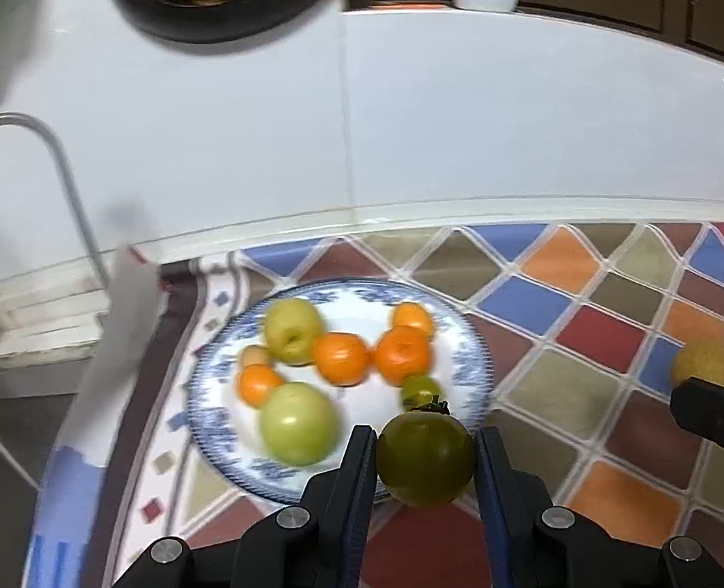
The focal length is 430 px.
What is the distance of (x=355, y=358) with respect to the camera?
278mm

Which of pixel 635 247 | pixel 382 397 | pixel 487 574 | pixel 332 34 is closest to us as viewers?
pixel 487 574

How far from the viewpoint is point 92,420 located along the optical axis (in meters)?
0.276

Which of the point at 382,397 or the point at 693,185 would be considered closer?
the point at 382,397

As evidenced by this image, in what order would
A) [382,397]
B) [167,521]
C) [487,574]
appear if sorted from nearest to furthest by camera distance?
1. [487,574]
2. [167,521]
3. [382,397]

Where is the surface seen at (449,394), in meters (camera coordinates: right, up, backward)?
(0.057, -0.066, -0.272)

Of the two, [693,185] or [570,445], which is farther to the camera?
[693,185]

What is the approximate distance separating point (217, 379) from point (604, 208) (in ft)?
1.362

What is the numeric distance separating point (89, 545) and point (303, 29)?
0.413 m

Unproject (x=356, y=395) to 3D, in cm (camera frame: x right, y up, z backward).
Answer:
(-0.4, -6.9, -28.6)

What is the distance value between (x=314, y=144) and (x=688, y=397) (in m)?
0.342

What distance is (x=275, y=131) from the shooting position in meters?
0.355

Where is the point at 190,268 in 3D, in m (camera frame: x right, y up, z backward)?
(-0.166, 0.026, -0.388)

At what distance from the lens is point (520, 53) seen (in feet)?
1.052

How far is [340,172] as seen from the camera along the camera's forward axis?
382 millimetres

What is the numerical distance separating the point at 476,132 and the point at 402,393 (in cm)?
25.0

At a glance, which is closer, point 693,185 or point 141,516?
point 141,516

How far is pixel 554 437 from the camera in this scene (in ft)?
0.786

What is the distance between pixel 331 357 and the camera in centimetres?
27.7

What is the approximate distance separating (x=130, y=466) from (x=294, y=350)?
14.9cm

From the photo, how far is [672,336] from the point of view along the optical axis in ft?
0.982

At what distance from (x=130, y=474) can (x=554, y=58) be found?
481 millimetres

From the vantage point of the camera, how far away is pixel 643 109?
1.132 feet
